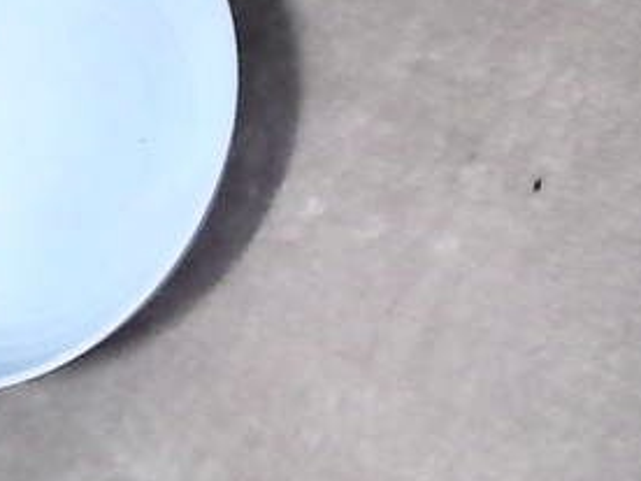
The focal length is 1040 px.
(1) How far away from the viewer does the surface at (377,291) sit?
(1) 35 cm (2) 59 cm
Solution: (1)
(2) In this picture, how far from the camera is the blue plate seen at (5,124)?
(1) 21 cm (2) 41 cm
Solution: (2)
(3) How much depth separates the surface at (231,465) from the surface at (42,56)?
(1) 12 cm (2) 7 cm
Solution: (2)
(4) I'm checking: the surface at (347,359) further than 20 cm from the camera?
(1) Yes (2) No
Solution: (1)
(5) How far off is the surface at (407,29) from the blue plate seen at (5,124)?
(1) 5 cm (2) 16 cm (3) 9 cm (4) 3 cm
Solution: (2)
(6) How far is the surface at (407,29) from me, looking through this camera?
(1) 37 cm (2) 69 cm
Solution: (1)
